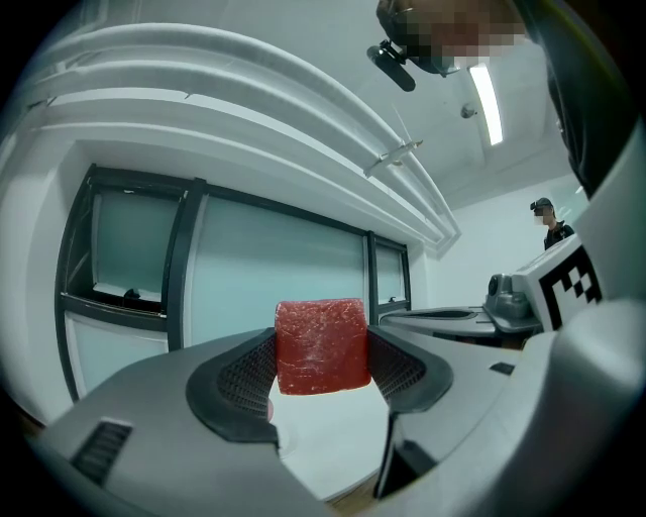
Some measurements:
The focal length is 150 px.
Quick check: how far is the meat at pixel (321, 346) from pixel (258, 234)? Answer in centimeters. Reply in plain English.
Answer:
Close to 96.8 cm.
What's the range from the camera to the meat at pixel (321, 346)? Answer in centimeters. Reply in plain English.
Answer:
It's roughly 8.4 cm from the lens.
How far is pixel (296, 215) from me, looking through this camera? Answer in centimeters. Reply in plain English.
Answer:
I'd estimate 108.4 cm.
